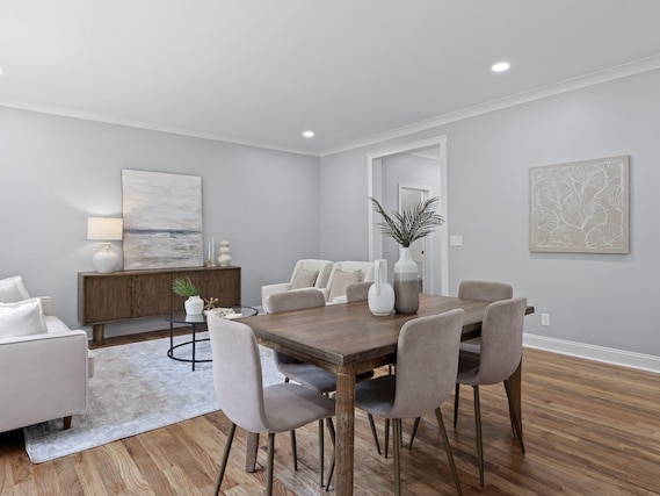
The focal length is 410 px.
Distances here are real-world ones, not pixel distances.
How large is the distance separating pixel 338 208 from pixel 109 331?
3.53 meters

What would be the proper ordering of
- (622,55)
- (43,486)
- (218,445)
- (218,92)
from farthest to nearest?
(218,92) → (622,55) → (218,445) → (43,486)

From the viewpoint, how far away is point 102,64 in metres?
3.45

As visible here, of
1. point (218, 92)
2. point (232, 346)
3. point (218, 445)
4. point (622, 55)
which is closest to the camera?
point (232, 346)

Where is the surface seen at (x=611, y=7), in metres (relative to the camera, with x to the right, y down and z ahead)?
(1.79, -1.52, 2.56)

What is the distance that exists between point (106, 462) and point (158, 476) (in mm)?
351

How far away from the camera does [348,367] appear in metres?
1.52

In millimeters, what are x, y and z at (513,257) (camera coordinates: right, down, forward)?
(1923, 97, 4263)

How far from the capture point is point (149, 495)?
192cm

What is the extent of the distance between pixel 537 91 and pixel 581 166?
0.88 meters

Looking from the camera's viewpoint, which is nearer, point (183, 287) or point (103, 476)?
point (103, 476)

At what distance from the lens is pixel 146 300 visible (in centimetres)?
486

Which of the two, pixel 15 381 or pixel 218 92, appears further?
pixel 218 92

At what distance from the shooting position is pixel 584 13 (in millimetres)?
2622

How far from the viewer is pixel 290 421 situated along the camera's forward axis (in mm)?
1636

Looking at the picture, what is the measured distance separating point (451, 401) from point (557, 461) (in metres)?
0.90

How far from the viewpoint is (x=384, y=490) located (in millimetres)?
1912

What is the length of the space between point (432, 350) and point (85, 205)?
4.62 m

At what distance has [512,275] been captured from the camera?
4.27 meters

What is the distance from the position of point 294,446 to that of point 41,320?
67.3 inches

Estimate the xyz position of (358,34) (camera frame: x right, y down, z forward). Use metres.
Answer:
(0.21, -1.51, 2.91)

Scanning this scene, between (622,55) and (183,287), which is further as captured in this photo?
(183,287)

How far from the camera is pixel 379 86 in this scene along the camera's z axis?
12.9 feet
